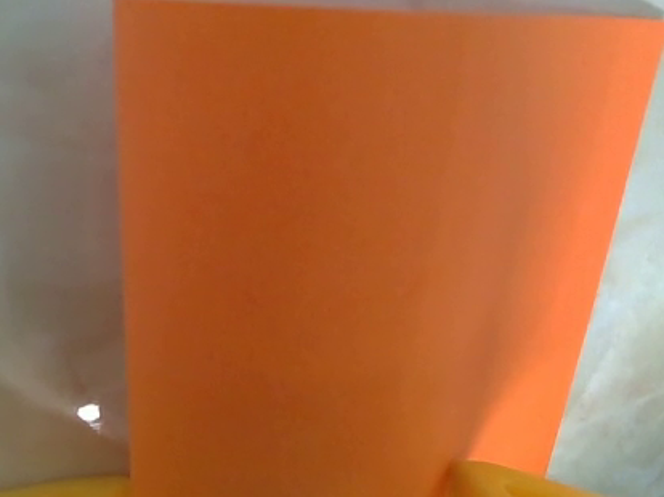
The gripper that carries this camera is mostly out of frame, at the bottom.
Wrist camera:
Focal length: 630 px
> Compute the displacement from the fingertips to the orange paper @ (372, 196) in the end-effector frame.
Right 1.1 cm, up 4.4 cm and forward 0.5 cm.
